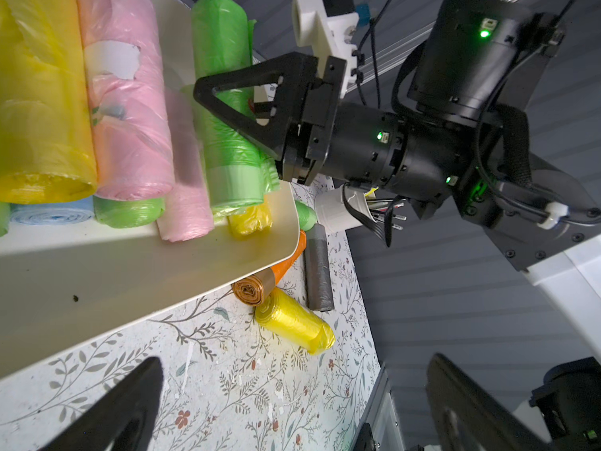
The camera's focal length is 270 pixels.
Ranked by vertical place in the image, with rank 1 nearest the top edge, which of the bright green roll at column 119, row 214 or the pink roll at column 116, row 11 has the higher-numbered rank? the bright green roll
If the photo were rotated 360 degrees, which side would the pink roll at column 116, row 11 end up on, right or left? left
